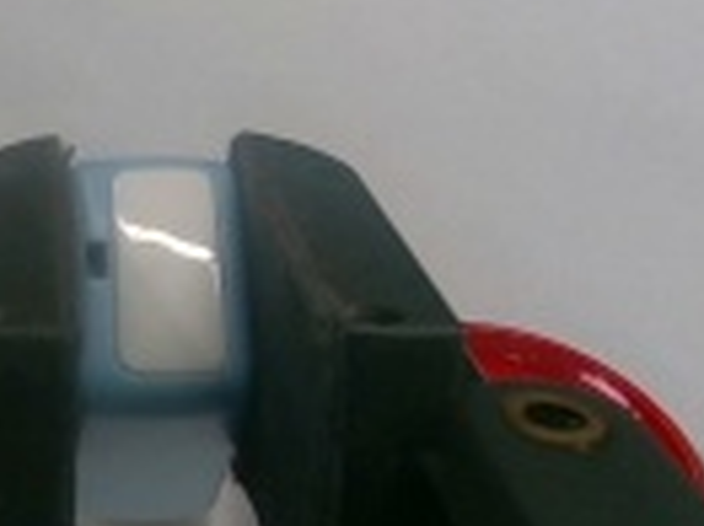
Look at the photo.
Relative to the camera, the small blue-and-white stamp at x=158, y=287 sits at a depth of 89 mm.
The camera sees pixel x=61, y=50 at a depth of 337 mm.
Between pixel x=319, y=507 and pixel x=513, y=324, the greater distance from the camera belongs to pixel x=513, y=324.
